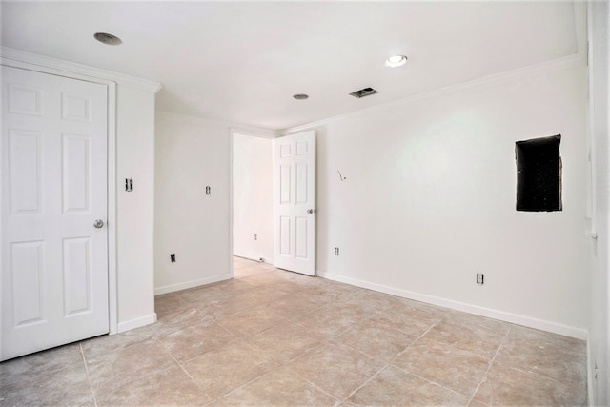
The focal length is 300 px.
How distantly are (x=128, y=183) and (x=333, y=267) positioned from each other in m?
2.75

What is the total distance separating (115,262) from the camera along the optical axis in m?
2.62

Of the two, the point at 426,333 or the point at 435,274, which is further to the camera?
the point at 435,274

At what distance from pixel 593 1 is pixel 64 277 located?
3.52 metres

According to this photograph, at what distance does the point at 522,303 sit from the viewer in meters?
2.66

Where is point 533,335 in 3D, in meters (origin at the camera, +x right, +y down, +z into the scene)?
(1.87, 1.09, 2.46)

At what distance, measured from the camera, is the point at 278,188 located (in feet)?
16.0

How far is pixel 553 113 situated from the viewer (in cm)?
250

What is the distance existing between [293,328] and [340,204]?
1.94 metres

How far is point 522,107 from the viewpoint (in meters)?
2.64

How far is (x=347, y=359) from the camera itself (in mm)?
2139

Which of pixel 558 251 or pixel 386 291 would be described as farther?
pixel 386 291

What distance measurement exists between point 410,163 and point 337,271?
1.76 metres

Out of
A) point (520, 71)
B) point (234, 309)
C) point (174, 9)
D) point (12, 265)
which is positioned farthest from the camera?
point (234, 309)

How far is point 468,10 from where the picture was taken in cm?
176

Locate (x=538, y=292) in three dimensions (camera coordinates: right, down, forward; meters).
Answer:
(2.02, 0.76, 2.58)

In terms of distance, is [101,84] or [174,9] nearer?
[174,9]

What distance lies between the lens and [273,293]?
367cm

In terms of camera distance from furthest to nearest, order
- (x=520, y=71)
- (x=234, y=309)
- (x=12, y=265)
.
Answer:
(x=234, y=309), (x=520, y=71), (x=12, y=265)

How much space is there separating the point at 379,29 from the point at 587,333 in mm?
2745

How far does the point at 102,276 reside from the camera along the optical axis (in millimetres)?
2551

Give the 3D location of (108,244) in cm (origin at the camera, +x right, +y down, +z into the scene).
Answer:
(-169, 35, 258)

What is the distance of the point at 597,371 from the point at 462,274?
5.79ft
